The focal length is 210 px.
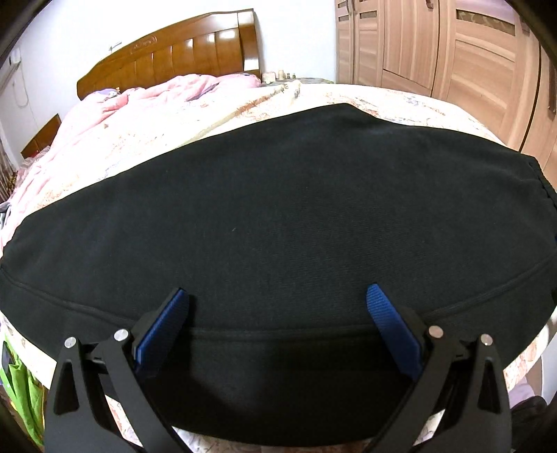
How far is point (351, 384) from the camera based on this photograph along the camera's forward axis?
0.252ft

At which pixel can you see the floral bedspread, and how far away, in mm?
(400, 101), 327 mm

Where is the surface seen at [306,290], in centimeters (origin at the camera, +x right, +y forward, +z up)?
(1.5, 10.9, -3.1)

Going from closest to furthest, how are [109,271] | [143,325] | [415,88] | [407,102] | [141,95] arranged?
1. [143,325]
2. [109,271]
3. [407,102]
4. [415,88]
5. [141,95]

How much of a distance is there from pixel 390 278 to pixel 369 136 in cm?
15.0

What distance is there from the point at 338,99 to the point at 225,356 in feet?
1.285

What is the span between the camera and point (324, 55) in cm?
125.8

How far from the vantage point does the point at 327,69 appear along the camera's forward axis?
1.353 m

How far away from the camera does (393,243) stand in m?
0.120

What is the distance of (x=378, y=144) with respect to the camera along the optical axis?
18.0 cm

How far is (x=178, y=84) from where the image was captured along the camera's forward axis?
980 millimetres

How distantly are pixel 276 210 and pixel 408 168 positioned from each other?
4.86 inches

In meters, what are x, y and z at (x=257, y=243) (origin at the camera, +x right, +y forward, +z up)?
(-0.013, 0.128, -0.008)

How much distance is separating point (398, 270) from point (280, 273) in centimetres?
6.9

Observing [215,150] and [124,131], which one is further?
[124,131]

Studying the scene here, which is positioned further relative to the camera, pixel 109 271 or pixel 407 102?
pixel 407 102

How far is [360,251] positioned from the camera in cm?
11.9

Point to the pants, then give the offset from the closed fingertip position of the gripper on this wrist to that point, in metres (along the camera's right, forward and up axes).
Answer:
[279, 223], offset (0.001, 0.005, 0.039)

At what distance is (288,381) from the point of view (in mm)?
81
